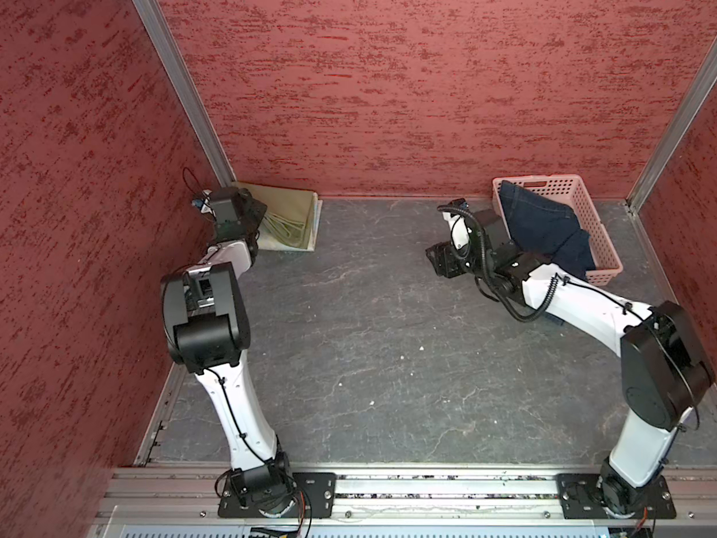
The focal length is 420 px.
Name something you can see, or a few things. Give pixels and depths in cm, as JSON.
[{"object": "floral pastel skirt", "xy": [319, 203], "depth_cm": 121.8}, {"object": "blue denim skirt", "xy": [531, 214], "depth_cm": 117.4}]
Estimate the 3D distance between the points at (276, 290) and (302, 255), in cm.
11.8
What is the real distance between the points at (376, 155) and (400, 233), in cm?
22.4
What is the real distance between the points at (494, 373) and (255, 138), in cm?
84.7
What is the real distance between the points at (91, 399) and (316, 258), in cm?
53.5
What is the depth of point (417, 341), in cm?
95.6
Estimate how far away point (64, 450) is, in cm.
66.3
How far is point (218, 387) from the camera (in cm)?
58.6
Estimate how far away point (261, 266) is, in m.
1.09
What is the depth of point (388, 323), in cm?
98.5
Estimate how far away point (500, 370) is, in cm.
91.3
